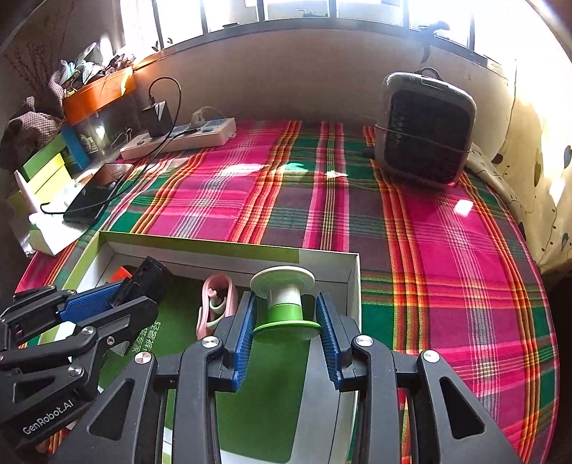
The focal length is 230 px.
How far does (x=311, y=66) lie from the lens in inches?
13.70

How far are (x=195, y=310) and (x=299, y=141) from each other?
28.4 centimetres

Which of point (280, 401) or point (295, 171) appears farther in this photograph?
point (295, 171)

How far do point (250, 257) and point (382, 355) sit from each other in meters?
0.107

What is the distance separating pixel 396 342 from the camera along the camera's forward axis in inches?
4.98

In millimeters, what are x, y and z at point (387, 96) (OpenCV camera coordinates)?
(110, -148, 196)

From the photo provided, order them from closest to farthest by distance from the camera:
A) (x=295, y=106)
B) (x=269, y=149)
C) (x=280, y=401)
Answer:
(x=280, y=401) < (x=269, y=149) < (x=295, y=106)

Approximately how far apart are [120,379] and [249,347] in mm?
58

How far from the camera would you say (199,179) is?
0.271 meters

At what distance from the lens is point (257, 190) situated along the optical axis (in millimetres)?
248

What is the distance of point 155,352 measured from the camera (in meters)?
0.127

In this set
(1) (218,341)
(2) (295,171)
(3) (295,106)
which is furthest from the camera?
(3) (295,106)

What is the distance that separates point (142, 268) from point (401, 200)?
0.246 meters

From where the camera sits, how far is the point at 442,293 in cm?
14.6

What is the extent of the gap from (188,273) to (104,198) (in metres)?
0.233

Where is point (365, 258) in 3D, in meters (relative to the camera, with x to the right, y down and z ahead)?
(0.065, 0.021, 0.177)

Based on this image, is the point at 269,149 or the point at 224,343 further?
the point at 269,149

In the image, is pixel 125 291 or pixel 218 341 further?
pixel 125 291

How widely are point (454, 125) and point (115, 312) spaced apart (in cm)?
32.3

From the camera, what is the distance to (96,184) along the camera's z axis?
277mm

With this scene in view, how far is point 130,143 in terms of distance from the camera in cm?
38.0

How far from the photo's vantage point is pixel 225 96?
1.407 ft

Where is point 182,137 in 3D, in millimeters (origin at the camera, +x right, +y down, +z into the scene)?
(-178, -165, 341)
